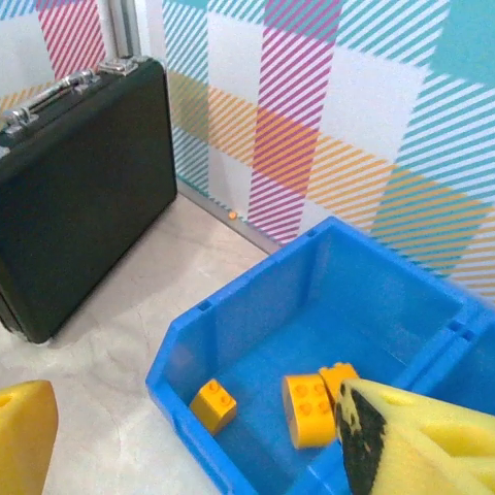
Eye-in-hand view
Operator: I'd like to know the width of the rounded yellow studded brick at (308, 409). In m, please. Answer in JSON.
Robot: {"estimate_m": 0.04}
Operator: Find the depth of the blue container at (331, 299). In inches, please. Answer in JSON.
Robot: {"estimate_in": 18}
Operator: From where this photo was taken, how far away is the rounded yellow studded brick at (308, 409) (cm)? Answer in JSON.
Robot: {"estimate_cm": 34}
